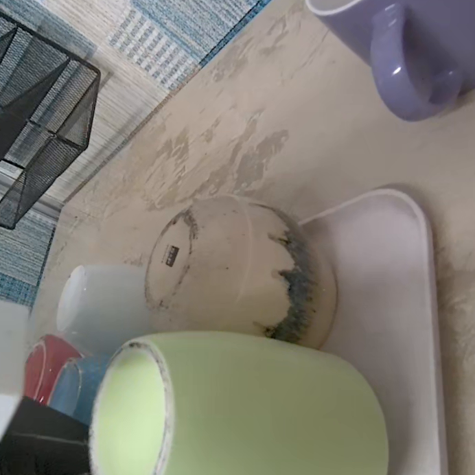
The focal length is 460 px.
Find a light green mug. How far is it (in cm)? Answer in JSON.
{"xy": [235, 425], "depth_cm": 16.7}
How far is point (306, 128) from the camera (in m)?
0.356
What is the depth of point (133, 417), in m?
0.179
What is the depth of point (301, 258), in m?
0.247
